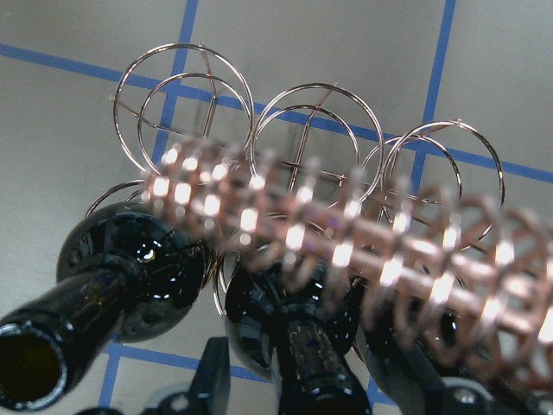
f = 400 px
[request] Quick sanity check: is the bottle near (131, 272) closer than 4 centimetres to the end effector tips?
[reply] no
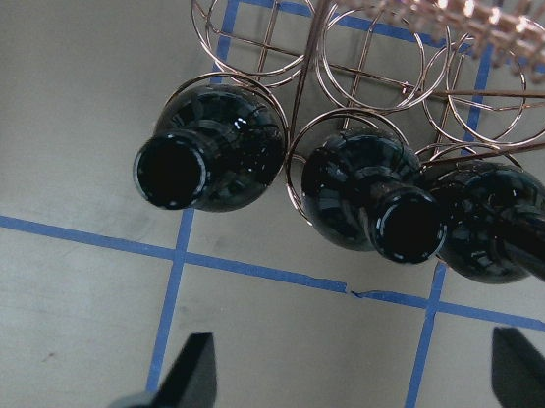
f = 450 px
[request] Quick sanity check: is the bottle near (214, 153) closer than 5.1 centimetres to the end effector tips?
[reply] no
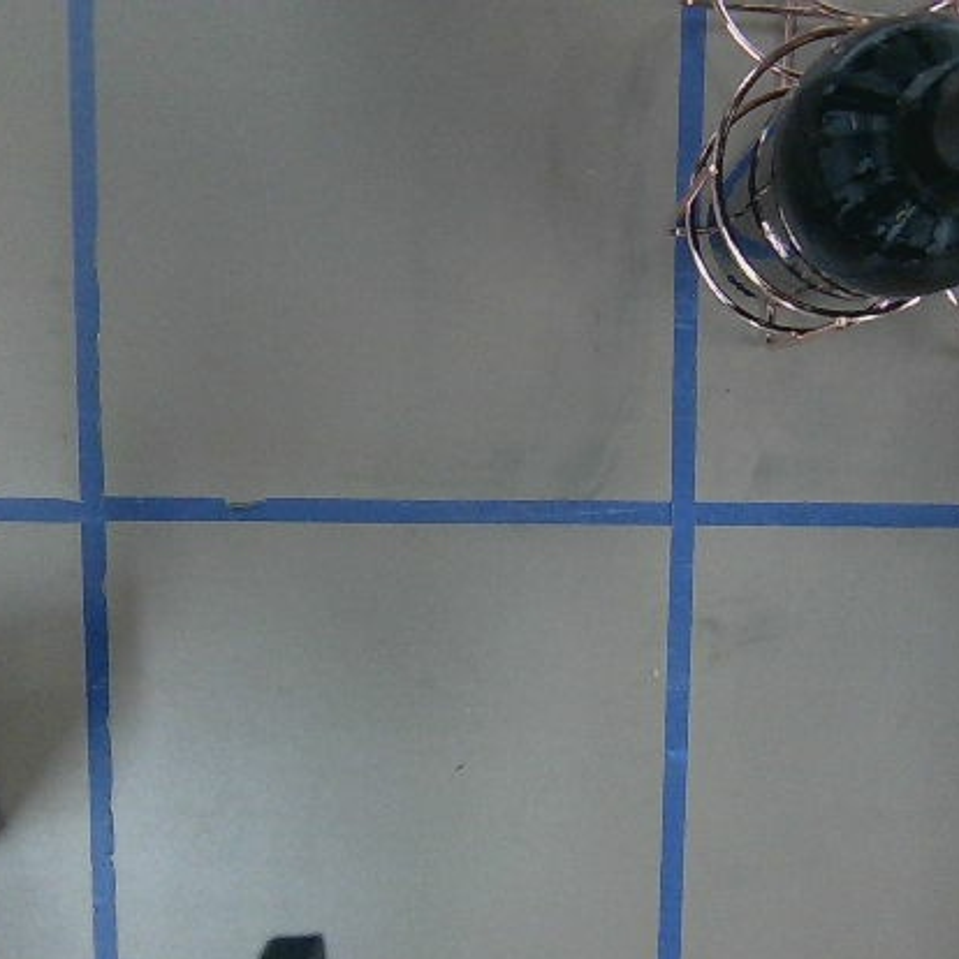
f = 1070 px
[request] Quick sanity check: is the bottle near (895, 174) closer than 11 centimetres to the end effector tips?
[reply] no
